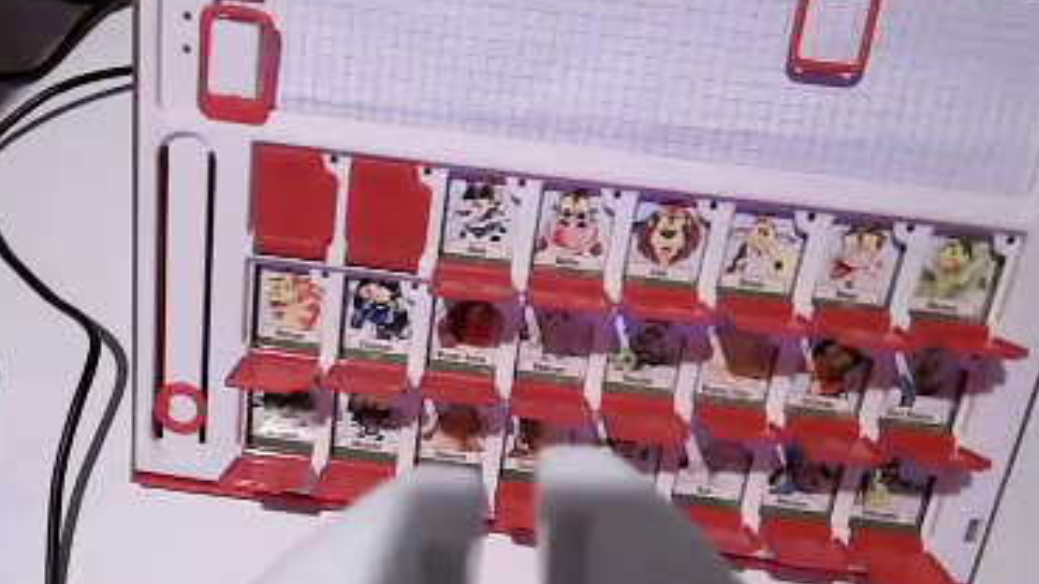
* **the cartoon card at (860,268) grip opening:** 0.9 inches
